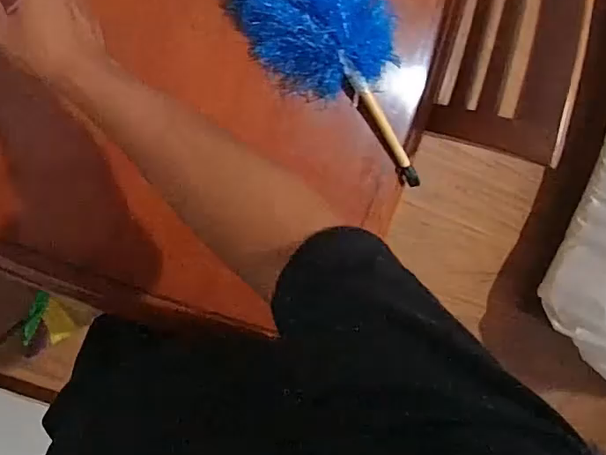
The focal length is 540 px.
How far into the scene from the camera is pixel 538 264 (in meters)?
1.664

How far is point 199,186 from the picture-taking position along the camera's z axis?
1.132 feet

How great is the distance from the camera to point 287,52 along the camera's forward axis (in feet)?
1.713

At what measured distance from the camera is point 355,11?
1.665ft

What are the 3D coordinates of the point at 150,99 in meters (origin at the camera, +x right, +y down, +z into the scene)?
(-0.105, -0.089, 0.357)

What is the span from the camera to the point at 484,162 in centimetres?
145.5

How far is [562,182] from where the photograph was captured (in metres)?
1.663

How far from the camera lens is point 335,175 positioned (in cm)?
59.5

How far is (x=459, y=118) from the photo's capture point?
0.604 m

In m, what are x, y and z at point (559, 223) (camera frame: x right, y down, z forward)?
(0.863, 0.016, 1.652)

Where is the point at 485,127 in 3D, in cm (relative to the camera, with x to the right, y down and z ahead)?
(20.8, -10.2, 57.2)

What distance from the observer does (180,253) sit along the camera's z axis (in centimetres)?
56.4
